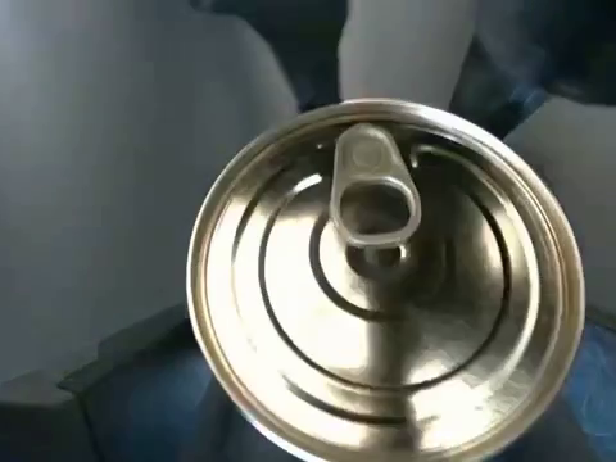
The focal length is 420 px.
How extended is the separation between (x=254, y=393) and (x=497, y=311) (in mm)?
51

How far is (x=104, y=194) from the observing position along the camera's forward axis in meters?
0.156

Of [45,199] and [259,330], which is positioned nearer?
[259,330]

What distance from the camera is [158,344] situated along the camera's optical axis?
77 millimetres

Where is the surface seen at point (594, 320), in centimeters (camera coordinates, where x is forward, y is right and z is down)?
(8.0, 5.9, 1.8)

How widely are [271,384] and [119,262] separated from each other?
88 mm

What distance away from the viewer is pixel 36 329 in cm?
13.7

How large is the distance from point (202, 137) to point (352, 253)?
0.099m

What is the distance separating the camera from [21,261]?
147mm

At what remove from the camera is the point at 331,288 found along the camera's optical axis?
8.8 centimetres

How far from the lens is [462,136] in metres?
0.089

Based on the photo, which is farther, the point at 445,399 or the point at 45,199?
the point at 45,199

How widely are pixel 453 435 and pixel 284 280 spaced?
0.045m

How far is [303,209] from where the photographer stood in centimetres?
9.6

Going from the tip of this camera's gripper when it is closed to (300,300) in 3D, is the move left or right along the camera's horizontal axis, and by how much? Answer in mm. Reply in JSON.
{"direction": "left", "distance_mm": 21}

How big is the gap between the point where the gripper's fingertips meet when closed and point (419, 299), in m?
0.024

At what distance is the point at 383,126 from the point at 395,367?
53 mm

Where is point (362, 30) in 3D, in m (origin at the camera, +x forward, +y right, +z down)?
(0.184, 0.025, -0.090)

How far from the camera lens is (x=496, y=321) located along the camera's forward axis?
0.269ft

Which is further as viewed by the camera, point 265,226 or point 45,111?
point 45,111

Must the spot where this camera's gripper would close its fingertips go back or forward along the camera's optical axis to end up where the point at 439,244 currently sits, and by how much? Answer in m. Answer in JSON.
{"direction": "back", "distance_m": 0.019}

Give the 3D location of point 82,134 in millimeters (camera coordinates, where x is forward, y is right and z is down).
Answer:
(167, -86, -37)

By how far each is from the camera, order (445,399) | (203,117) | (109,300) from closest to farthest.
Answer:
(445,399), (109,300), (203,117)

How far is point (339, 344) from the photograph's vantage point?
8.4cm

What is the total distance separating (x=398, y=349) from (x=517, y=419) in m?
0.025

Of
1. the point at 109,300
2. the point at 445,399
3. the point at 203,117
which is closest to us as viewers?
the point at 445,399

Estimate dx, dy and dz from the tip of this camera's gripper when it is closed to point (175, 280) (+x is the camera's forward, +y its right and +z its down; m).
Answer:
(0.033, -0.063, -0.004)
